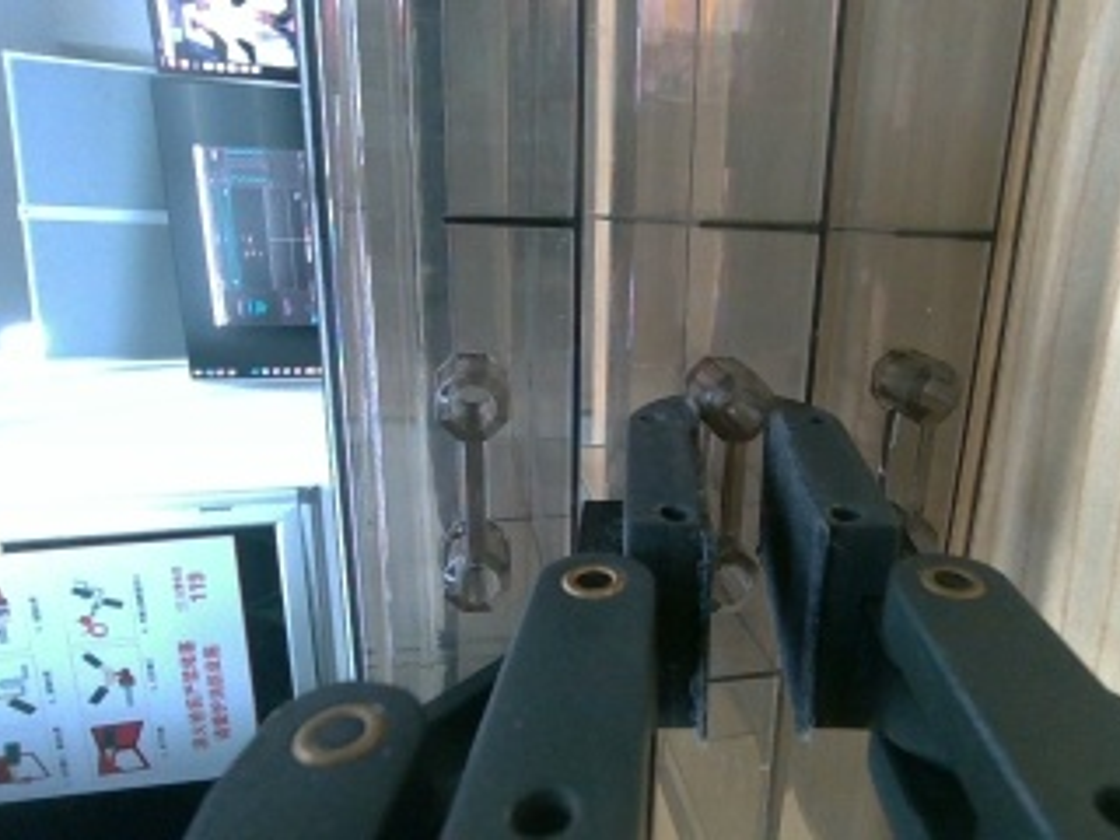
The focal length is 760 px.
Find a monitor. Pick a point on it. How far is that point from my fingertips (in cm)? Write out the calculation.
Where the fingertips would meet: at (716, 470), depth: about 11.4 cm
Monitor: at (246, 218), depth: about 166.5 cm
Ahead = object depth - fingertip depth = 166.5 - 11.4 = 155.1 cm
Right of the fingertips: about -90.3 cm
Down from the fingertips: about -45.1 cm
Total distance = sqrt(ahead^2 + right^2 + down^2) = sqrt(155.1^2 + (-90.3)^2 + (-45.1)^2) = 185.1 cm
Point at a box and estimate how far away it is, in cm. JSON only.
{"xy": [698, 180], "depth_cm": 8.9}
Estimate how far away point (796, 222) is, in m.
0.093
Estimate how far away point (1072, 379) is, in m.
0.115
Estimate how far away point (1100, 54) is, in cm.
10.7
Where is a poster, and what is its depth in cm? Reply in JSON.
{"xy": [89, 670], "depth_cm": 140.3}
